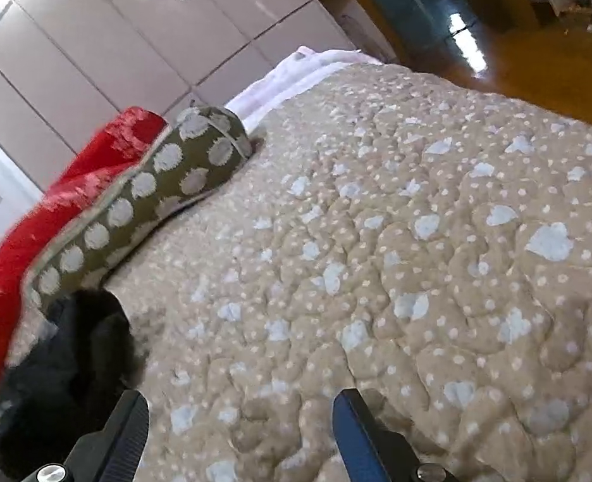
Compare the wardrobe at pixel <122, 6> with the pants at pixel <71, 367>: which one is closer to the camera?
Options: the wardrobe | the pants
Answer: the pants
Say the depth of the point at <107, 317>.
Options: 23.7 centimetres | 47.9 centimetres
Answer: 23.7 centimetres
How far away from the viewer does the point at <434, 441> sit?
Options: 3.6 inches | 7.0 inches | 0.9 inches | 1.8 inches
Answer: 3.6 inches
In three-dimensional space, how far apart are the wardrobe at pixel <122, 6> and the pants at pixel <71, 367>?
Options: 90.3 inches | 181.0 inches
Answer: 90.3 inches
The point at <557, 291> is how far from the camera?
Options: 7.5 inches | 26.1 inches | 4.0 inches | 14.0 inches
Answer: 4.0 inches
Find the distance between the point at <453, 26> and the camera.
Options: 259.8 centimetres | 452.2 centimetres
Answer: 259.8 centimetres
